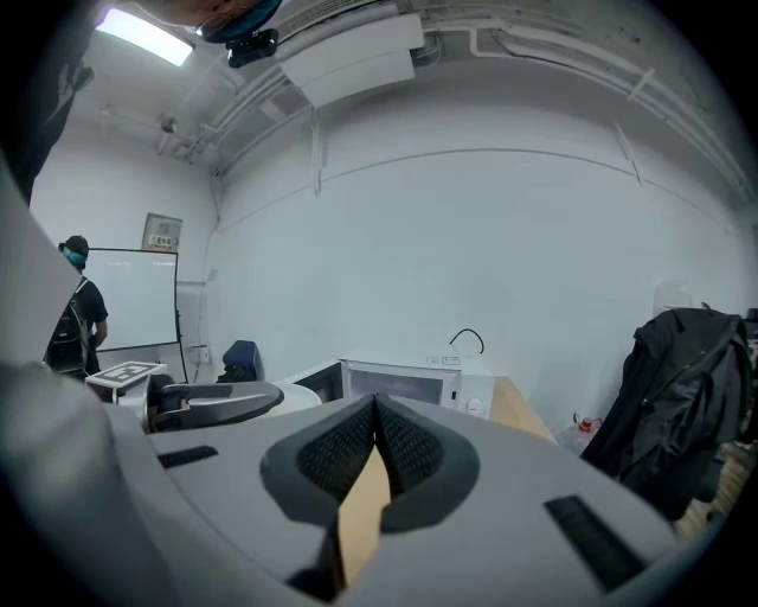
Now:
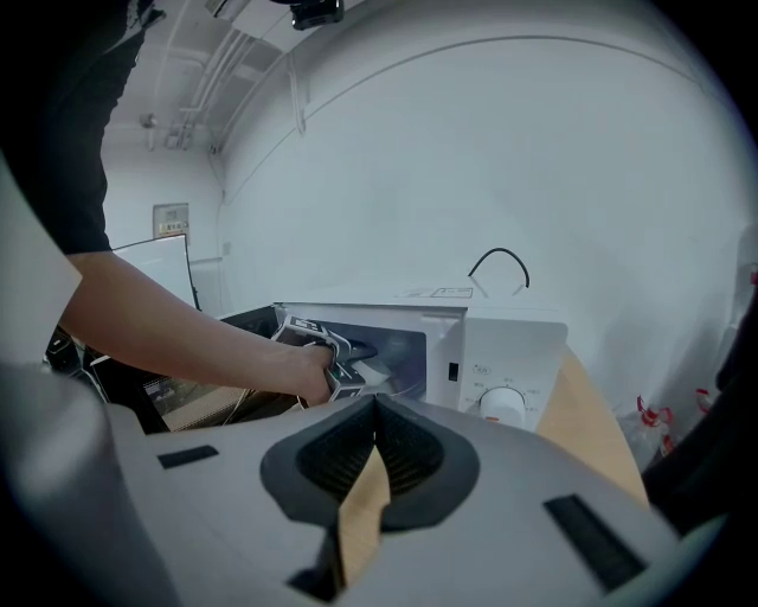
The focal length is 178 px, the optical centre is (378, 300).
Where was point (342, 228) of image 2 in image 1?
[347, 288]
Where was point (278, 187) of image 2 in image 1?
[286, 236]
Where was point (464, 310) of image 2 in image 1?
[460, 370]
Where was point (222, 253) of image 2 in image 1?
[206, 278]
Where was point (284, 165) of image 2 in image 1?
[295, 217]
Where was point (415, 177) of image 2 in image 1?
[411, 261]
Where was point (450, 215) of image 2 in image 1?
[434, 293]
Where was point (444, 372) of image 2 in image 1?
[449, 397]
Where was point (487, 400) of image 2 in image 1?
[469, 404]
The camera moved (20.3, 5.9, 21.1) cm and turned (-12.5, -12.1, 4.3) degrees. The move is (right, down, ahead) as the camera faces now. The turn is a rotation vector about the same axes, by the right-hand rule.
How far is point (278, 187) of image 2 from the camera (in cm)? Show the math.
In image 1: (286, 236)
Lens distortion: too large to triangulate
Depth by eye ≈ 103.9 cm
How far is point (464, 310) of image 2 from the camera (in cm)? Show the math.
In image 1: (460, 370)
Lens distortion: too large to triangulate
Depth by eye ≈ 15.0 cm
